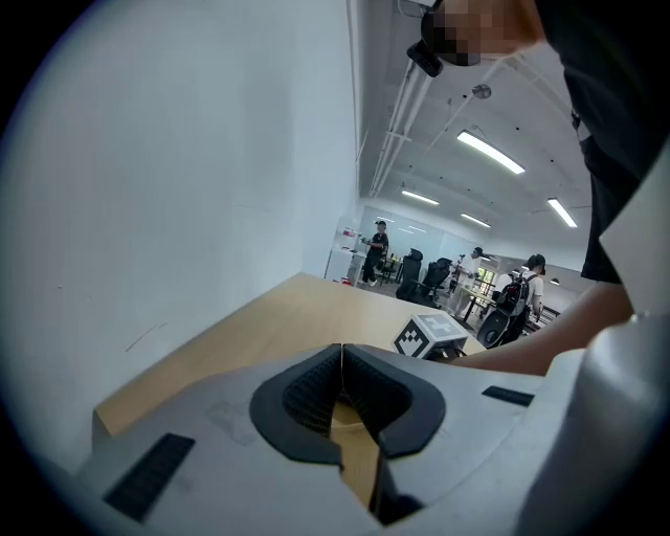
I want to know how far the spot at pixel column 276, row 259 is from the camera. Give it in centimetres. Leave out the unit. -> 61.7
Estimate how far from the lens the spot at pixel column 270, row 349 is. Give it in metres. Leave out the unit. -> 0.327
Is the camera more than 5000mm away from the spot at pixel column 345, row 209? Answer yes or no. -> No.
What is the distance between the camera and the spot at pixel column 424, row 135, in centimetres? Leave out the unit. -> 233.5
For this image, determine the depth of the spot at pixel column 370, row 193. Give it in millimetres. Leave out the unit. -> 4223
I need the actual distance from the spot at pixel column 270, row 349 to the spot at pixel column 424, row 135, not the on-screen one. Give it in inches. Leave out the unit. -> 154.3
